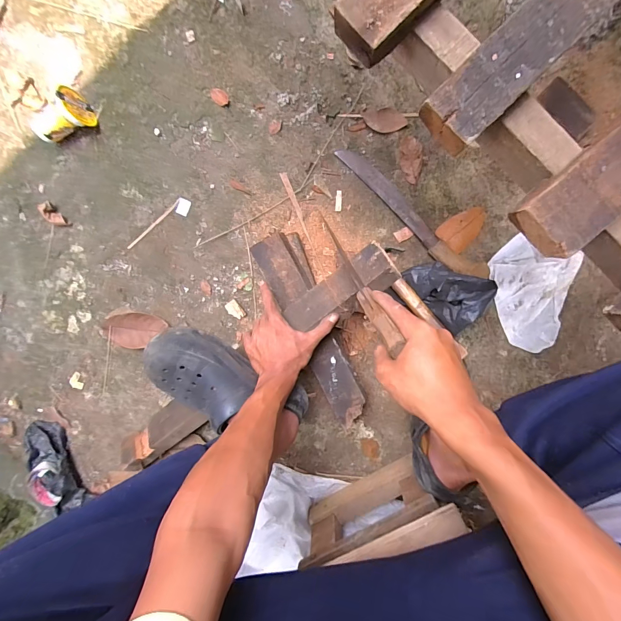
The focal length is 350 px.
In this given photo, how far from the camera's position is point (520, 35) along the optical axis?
31.3 centimetres

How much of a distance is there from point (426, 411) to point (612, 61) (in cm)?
73.7

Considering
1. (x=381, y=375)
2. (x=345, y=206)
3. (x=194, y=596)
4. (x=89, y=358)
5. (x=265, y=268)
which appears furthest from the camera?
(x=89, y=358)

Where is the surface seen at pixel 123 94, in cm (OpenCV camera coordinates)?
(-35.6, -41.1, 66.0)

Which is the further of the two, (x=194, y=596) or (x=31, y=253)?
(x=31, y=253)

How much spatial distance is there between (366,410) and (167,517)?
1.514ft

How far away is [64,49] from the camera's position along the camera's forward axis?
0.657 meters

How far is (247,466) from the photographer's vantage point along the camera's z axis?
363 mm

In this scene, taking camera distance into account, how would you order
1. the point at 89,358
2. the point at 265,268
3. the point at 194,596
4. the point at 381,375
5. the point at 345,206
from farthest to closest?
the point at 89,358 > the point at 345,206 > the point at 265,268 > the point at 381,375 > the point at 194,596

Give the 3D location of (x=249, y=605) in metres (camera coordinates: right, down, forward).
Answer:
(-0.057, 0.277, 0.325)

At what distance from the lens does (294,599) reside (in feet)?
1.085

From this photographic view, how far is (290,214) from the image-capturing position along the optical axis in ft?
2.191

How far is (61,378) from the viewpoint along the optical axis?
735 millimetres

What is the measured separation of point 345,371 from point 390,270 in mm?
203

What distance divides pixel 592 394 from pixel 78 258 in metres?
0.863

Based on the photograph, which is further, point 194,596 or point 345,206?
point 345,206

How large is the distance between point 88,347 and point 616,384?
0.863m

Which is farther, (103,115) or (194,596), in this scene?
(103,115)

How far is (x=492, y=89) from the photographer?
1.049 feet

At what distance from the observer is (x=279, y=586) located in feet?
1.138

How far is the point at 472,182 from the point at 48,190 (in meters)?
0.830

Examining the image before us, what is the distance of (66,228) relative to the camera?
0.701m

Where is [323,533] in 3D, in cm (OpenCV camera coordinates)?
(2.4, 40.9, 63.2)
